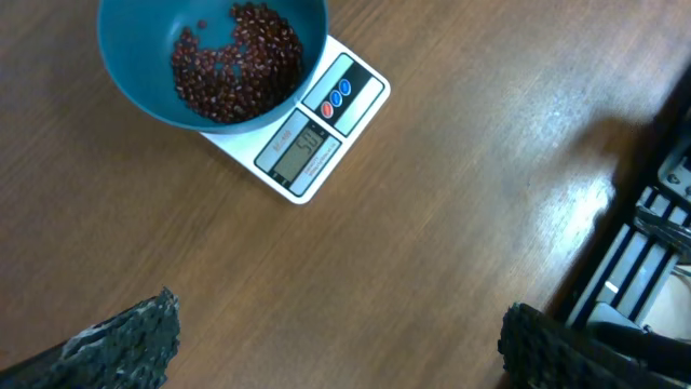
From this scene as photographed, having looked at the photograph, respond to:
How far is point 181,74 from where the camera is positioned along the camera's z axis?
1.027 feet

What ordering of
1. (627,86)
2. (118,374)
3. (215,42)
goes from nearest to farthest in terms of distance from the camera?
(118,374), (215,42), (627,86)

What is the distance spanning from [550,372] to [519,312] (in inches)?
0.64

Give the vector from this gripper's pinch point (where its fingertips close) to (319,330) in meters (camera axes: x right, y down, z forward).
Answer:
(-0.024, 0.091, 0.230)

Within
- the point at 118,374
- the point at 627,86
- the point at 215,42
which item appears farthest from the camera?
the point at 627,86

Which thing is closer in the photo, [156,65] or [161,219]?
[156,65]

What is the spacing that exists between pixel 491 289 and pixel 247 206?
24.9cm

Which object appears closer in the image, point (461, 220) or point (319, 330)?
point (319, 330)

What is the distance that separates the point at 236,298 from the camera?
0.325 metres

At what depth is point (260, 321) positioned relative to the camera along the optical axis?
323mm

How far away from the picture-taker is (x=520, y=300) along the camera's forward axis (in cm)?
33.9

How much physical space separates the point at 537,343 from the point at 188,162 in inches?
13.13

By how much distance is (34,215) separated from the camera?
32.7 cm

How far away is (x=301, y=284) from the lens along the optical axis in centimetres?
33.0

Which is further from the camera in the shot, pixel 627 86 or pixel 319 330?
pixel 627 86

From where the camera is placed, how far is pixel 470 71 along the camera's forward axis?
371 mm

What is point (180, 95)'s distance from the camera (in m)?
0.310

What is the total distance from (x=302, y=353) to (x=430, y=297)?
130 millimetres

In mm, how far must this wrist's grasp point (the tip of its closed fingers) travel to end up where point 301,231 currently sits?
246

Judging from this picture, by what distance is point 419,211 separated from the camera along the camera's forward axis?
0.346 m

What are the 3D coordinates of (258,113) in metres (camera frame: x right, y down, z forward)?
(-0.079, -0.073, 0.314)

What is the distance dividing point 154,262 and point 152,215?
0.044 meters

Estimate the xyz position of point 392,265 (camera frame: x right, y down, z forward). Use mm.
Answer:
(44, 67, 337)

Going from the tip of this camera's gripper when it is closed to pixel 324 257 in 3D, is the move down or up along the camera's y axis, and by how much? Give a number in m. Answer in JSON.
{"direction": "down", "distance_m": 0.026}

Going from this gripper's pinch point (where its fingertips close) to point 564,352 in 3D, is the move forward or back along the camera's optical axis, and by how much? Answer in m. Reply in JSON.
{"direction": "back", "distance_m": 0.021}

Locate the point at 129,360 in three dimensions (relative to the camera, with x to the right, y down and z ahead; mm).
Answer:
(-47, 36, 75)

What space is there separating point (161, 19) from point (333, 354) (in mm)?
337
